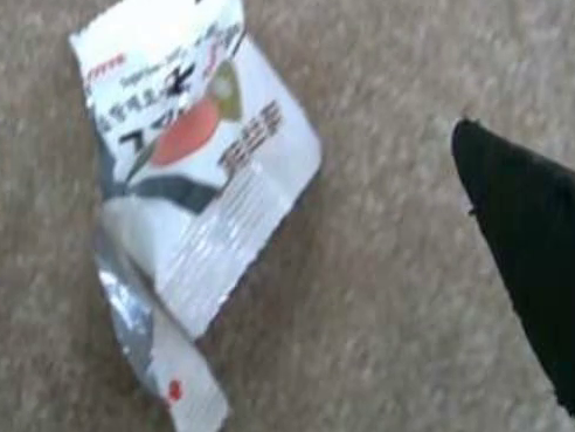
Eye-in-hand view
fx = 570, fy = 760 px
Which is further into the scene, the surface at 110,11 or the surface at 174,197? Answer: Looks like the surface at 110,11.
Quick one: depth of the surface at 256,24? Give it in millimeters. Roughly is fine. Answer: Looks like 169 mm.
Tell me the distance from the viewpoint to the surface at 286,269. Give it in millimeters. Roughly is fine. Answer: About 151 mm from the camera.
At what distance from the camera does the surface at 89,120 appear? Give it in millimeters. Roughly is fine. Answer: Maybe 154 mm.
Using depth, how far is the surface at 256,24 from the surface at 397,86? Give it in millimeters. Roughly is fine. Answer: About 43 mm, straight-line.
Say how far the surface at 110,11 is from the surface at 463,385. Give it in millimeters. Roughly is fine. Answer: My estimate is 118 mm.
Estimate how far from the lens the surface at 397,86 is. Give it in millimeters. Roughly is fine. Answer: Depth: 169 mm.
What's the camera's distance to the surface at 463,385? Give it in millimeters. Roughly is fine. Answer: I'd estimate 153 mm.
